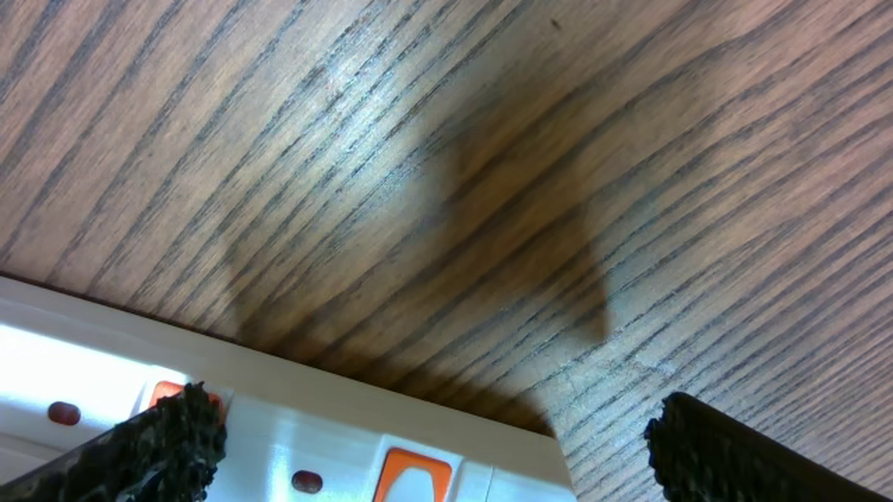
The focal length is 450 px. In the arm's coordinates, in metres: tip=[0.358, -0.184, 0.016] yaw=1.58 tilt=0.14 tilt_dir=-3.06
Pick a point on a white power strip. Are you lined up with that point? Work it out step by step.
White power strip: pixel (380, 445)
Going straight down, the gripper lands at: (443, 358)
Offset right in the picture ≈ -0.014 m
Offset up in the picture ≈ -0.010 m
Picture right, in the arm's axes = (cos(yaw), sin(yaw)) = (cos(1.58), sin(1.58)) = (-0.009, 1.000)
Picture up, in the arm's axes = (-sin(yaw), cos(yaw)) = (-1.000, -0.009)
Move = offset right · picture right + offset up · picture up = -0.014 · (-0.009, 1.000) + (-0.010) · (-1.000, -0.009) = (0.010, -0.014) m
Goal = tip + move = (0.358, -0.184) + (0.010, -0.014) = (0.368, -0.198) m
Distance to move = √(0.010² + (-0.014)²) = 0.017 m
Lined up (within 0.02 m)? 0.017 < 0.02, so yes
